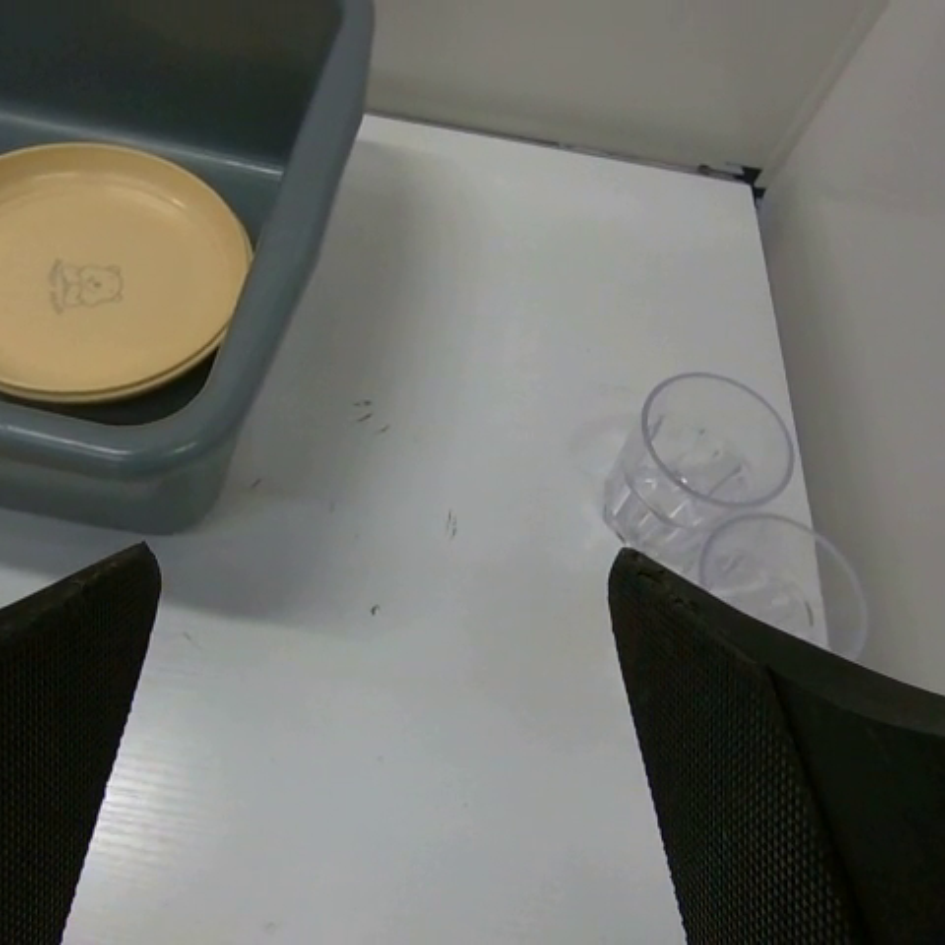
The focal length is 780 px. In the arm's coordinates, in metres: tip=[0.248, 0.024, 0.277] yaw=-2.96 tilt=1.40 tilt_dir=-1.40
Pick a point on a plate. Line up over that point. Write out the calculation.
Plate: at (71, 274)
Spot straight below the gripper: (342, 778)
Offset right in the image ≈ -0.188 m
Offset up in the image ≈ 0.290 m
Image right, in the arm's axes = (cos(yaw), sin(yaw)) = (cos(-2.96), sin(-2.96)) = (-0.984, -0.181)
Image up, in the arm's axes = (-sin(yaw), cos(yaw)) = (0.181, -0.984)
Move = offset right × image right + offset up × image up = -0.188 × (-0.984, -0.181) + 0.290 × (0.181, -0.984) = (0.237, -0.251) m
Target = tip + move = (0.248, 0.024) + (0.237, -0.251) = (0.485, -0.227) m
Length of the move = √(0.237² + (-0.251)²) = 0.345 m
Already lined up (within 0.02 m)? 0.345 ≥ 0.02, so no
